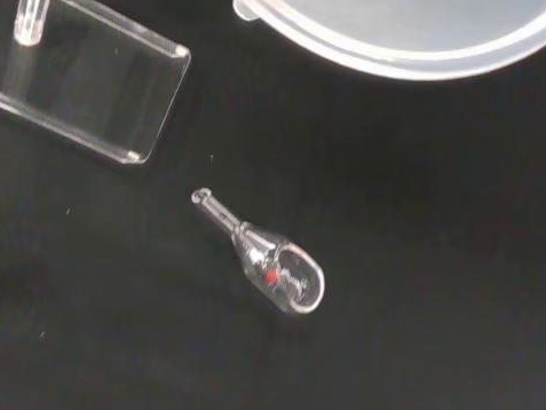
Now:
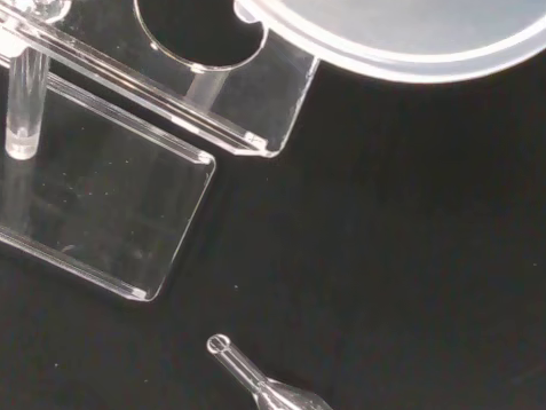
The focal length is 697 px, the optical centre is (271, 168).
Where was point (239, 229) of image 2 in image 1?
[212, 111]
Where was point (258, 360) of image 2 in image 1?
[233, 210]
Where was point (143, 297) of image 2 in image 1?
[136, 160]
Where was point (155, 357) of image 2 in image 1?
[147, 208]
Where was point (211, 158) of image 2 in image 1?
[186, 52]
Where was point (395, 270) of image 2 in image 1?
[343, 148]
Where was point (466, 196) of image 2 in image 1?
[400, 92]
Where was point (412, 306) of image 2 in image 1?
[357, 176]
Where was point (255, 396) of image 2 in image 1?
[232, 237]
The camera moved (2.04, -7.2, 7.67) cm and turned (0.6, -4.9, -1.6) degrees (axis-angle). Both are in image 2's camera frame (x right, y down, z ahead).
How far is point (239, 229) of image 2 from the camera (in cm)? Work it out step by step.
Match in image 1: (212, 111)
Lens distortion: small
Corrected for the turn = (212, 111) rotated by (-0.6, 4.9, 1.6) degrees = (273, 118)
Parallax in y = 118 − 229 = -111 px
Pixels from centre = 118 − 168 = -50 px
Depth = (focal length × move down − pixels from centre × move ahead) / parallax = (697 × (-7.2) − (-50) × 7.67) / (-111) = (-5018.4 − (-383.5)) / (-111) = -4634.9 / (-111) = 41.8 cm
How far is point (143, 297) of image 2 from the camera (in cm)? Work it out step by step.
Match in image 1: (136, 160)
Lens distortion: small
Corrected for the turn = (136, 160) rotated by (-0.6, 4.9, 1.6) degrees = (197, 164)
Parallax in y = 164 − 297 = -133 px
Pixels from centre = 164 − 168 = -4 px
Depth = (focal length × move down − pixels from centre × move ahead) / parallax = (697 × (-7.2) − (-4) × 7.67) / (-133) = (-5018.4 − (-30.68)) / (-133) = -4987.72 / (-133) = 37.5 cm
